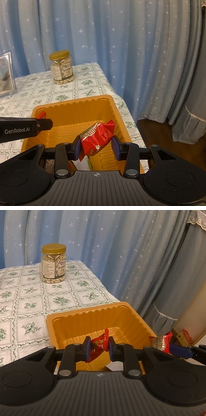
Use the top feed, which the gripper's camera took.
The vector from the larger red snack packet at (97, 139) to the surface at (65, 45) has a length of 742 mm.
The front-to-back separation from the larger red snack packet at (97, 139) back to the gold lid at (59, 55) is 312 mm.
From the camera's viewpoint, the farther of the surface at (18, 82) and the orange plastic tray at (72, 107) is the surface at (18, 82).
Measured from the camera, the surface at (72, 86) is 479 mm away.
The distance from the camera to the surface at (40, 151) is 74 mm.
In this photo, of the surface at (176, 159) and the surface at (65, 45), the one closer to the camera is the surface at (176, 159).
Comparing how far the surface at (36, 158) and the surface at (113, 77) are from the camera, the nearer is the surface at (36, 158).
